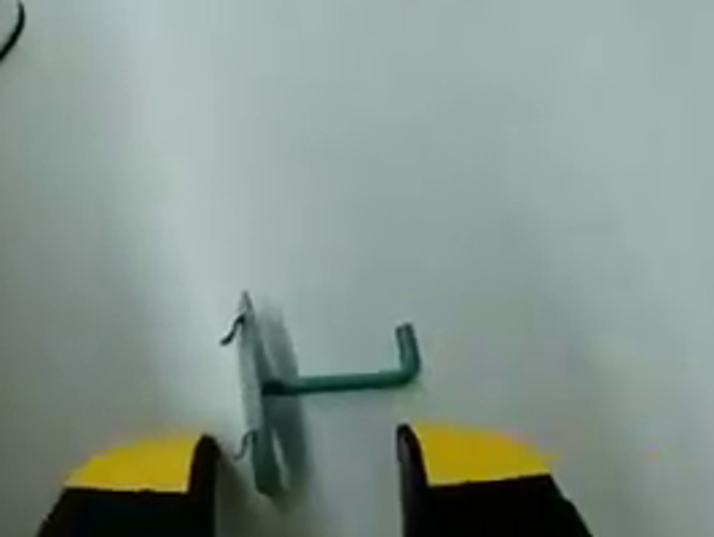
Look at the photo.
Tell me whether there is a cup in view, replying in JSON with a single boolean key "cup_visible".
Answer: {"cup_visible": false}
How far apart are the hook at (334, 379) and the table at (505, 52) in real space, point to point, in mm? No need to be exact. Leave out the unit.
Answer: 116
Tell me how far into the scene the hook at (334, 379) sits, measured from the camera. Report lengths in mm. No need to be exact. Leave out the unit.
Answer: 134
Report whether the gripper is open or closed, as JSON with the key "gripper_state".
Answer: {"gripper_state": "open"}
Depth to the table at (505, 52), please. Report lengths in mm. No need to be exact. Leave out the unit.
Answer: 171
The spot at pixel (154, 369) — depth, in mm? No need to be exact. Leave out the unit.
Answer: 135
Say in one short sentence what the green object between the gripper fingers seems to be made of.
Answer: It seems to be made of painted metal.
